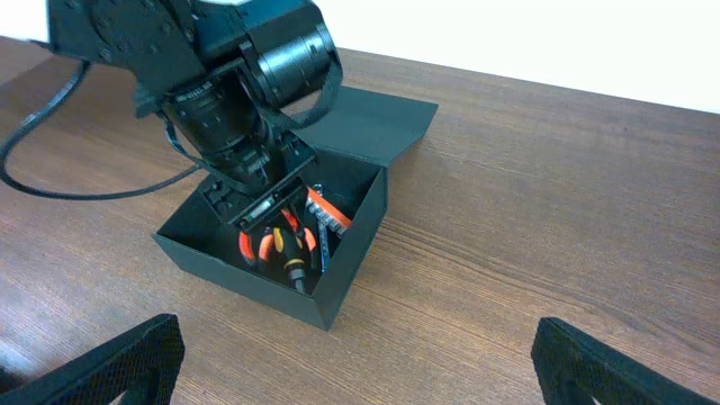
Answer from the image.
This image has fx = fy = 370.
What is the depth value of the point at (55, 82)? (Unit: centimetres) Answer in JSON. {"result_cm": 76.7}
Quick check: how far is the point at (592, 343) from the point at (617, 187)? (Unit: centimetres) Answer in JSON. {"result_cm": 51.3}
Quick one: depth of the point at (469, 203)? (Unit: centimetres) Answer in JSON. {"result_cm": 48.8}
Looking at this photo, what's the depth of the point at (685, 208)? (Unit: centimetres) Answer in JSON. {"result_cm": 45.9}
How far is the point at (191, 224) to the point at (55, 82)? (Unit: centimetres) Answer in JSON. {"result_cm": 61.6}
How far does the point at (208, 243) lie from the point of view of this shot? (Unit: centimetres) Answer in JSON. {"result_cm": 47.1}
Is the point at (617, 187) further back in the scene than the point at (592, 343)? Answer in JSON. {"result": true}
